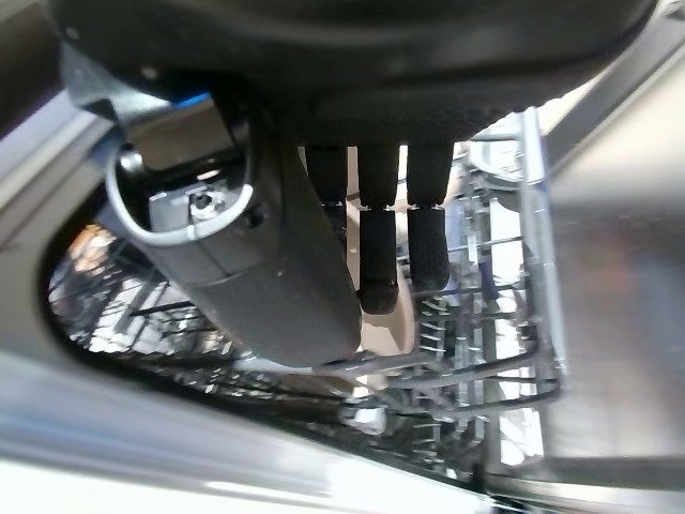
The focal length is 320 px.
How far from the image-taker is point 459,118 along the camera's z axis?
6.9 cm

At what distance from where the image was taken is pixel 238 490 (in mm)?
79

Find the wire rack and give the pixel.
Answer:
[523, 364]

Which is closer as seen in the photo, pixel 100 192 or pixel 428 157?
pixel 100 192

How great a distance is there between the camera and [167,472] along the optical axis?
0.212 ft

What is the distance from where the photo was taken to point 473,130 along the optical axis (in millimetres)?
76

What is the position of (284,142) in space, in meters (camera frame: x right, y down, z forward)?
(-0.010, -0.024, 0.062)

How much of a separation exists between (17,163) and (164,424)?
63 mm

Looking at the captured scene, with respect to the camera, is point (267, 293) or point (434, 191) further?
point (434, 191)

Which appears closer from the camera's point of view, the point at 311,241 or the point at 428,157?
the point at 311,241

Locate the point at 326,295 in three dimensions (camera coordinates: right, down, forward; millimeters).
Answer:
(-3, 7, 81)

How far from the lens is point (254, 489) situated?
84mm

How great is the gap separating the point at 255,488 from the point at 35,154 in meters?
0.093

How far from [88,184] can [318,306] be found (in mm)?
56

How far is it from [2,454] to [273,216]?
5.1 centimetres

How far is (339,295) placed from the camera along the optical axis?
8.6 centimetres

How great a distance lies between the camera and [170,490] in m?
0.068

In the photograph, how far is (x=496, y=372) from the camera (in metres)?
0.155
